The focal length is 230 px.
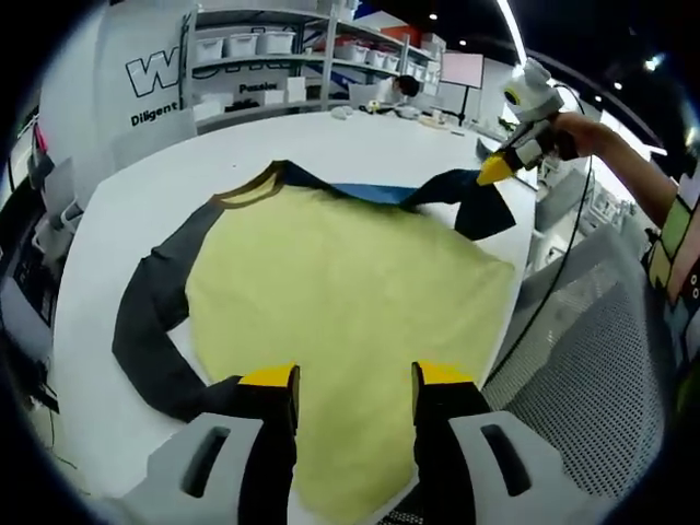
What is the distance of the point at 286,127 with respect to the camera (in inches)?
30.15

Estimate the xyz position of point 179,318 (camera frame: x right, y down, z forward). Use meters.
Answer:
(-0.176, 0.057, 0.180)

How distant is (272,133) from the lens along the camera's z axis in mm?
676

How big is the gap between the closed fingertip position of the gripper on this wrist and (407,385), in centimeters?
8.1

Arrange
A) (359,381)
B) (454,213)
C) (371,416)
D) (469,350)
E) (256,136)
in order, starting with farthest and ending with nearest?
(256,136), (454,213), (469,350), (359,381), (371,416)

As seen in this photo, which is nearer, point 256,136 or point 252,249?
point 252,249

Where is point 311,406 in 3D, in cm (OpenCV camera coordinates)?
(-3.3, 10.9, 14.9)

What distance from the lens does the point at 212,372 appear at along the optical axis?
0.151 meters

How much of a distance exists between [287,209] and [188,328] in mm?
217

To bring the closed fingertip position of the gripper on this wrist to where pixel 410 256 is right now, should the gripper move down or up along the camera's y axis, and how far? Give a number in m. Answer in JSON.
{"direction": "up", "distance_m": 0.058}

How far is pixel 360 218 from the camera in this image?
0.329m

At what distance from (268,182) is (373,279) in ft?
0.912

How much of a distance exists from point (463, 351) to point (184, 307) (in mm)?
283

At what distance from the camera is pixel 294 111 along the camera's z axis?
238.3 centimetres

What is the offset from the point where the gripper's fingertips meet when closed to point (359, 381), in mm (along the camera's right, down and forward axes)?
(6, 44, 44)

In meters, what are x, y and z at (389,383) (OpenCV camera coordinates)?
(0.028, 0.098, 0.169)

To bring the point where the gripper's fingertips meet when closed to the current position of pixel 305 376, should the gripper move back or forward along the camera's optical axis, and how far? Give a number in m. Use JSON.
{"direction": "forward", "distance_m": 0.041}

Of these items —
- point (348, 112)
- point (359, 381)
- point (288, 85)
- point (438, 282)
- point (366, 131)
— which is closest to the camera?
point (359, 381)

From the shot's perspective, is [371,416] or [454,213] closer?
[371,416]

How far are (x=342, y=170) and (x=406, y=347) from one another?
1.265 ft

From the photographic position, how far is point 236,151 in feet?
1.749

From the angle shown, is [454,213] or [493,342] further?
[454,213]

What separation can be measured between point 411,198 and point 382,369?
0.878ft

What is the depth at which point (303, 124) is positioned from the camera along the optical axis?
0.822 meters

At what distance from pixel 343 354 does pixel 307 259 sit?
0.386 ft

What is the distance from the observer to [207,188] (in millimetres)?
370

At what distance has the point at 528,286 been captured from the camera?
265 mm
